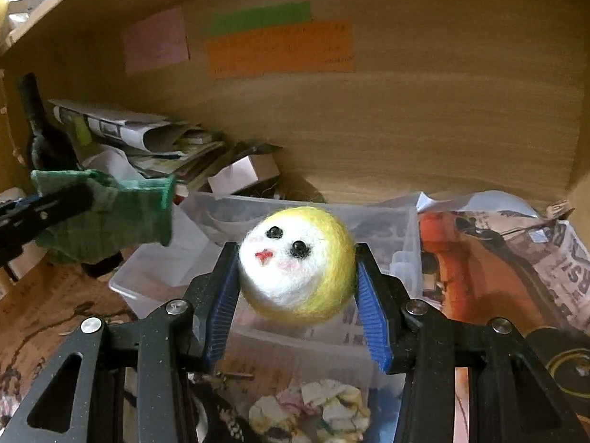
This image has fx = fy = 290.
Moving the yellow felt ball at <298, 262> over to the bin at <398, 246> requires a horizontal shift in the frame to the right.
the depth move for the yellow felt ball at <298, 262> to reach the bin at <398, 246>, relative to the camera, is farther
